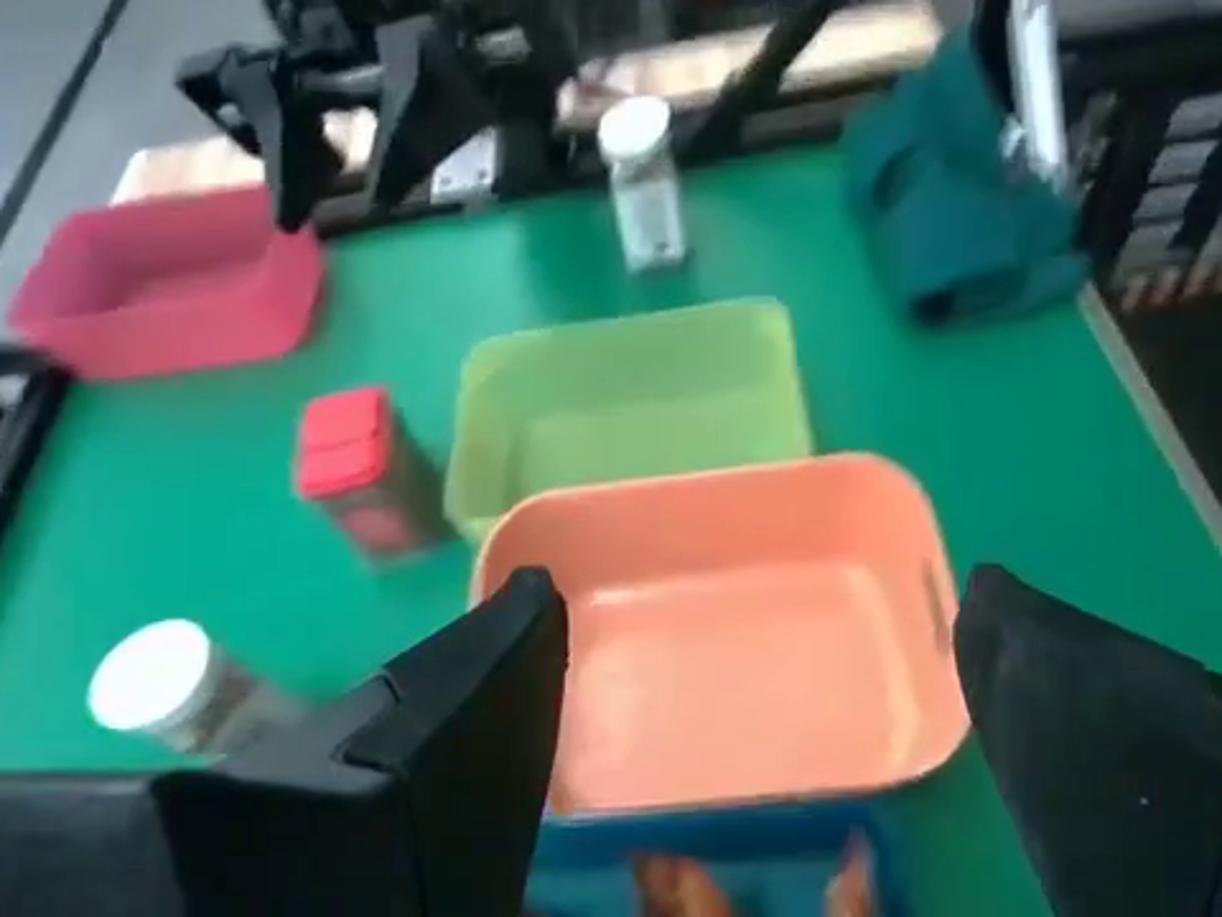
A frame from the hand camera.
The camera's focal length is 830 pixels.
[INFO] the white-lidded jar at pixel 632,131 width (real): 4.5 centimetres
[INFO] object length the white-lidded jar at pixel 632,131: 11.6 centimetres
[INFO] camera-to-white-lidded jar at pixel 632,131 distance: 55.2 centimetres
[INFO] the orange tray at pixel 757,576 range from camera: 45.0 centimetres
